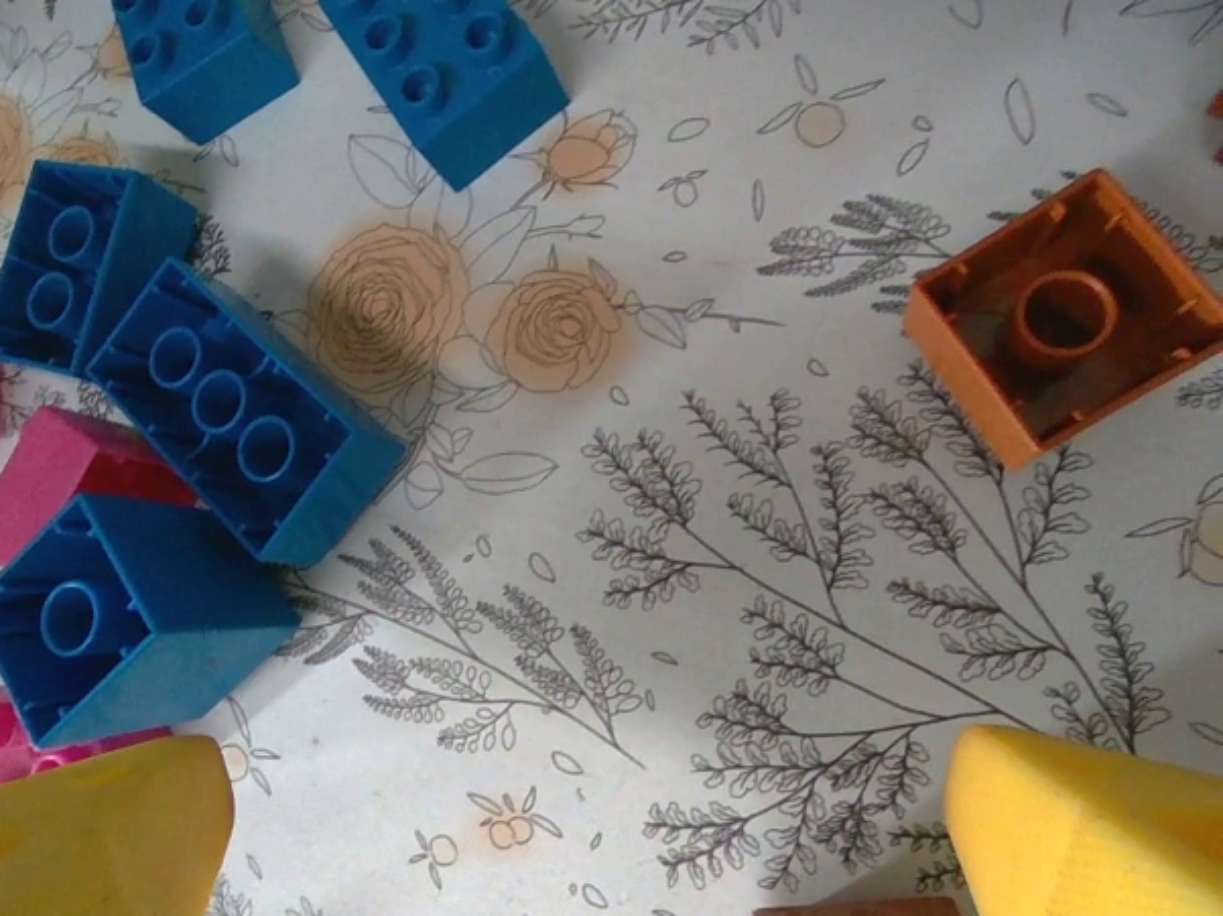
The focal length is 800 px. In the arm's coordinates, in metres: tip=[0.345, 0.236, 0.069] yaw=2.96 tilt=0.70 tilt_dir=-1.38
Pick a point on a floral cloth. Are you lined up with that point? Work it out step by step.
Floral cloth: at (628, 683)
Where the gripper would land if lowered straight down: (675, 723)
Error right in the picture ≈ -0.009 m
Error up in the picture ≈ 0.008 m
Picture right, in the arm's axes = (cos(yaw), sin(yaw)) = (cos(2.96), sin(2.96)) = (-0.984, 0.181)
Picture up, in the arm's axes = (-sin(yaw), cos(yaw)) = (-0.181, -0.984)
Move = error right × picture right + error up × picture up = -0.009 × (-0.984, 0.181) + 0.008 × (-0.181, -0.984) = (0.007, -0.010) m
Target = tip + move = (0.345, 0.236) + (0.007, -0.010) = (0.352, 0.226) m
Distance to move = √(0.007² + (-0.010)²) = 0.012 m
Lined up (within 0.02 m)? 0.012 < 0.02, so yes
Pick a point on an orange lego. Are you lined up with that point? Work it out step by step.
Orange lego: at (1071, 309)
Where the gripper would land if lowered straight down: (675, 723)
Error right in the picture ≈ 0.069 m
Error up in the picture ≈ 0.063 m
Picture right, in the arm's axes = (cos(yaw), sin(yaw)) = (cos(2.96), sin(2.96)) = (-0.984, 0.181)
Picture up, in the arm's axes = (-sin(yaw), cos(yaw)) = (-0.181, -0.984)
Move = error right × picture right + error up × picture up = 0.069 × (-0.984, 0.181) + 0.063 × (-0.181, -0.984) = (-0.079, -0.050) m
Target = tip + move = (0.345, 0.236) + (-0.079, -0.050) = (0.266, 0.186) m
Distance to move = √((-0.079)² + (-0.050)²) = 0.093 m
Lined up (within 0.02 m)? 0.093 ≥ 0.02, so no
